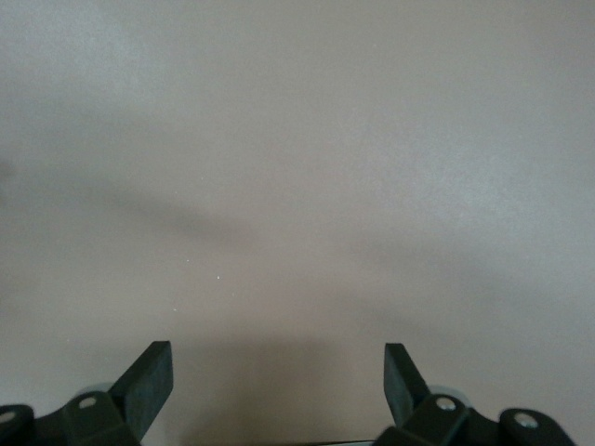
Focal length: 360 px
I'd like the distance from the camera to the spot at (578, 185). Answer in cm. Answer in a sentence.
From where the picture was taken, the spot at (578, 185) is about 37.9 cm away.
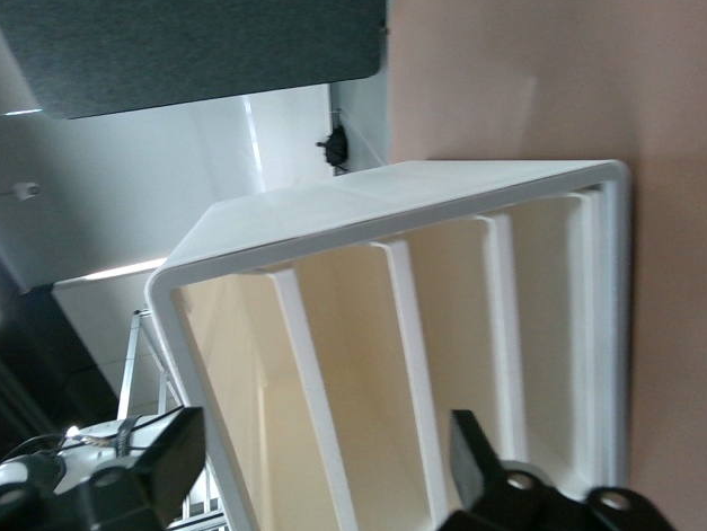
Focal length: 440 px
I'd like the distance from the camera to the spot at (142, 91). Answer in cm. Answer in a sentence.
From where the picture was taken, the spot at (142, 91) is about 242.1 cm away.
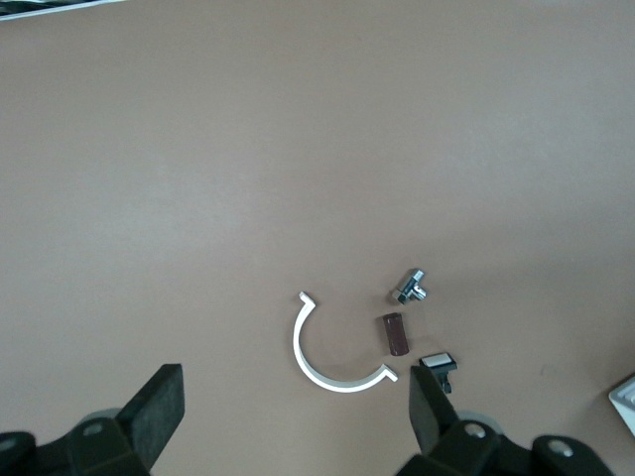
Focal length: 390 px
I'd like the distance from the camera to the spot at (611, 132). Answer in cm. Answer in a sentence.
From where the picture was taken, the spot at (611, 132) is about 60.6 cm away.
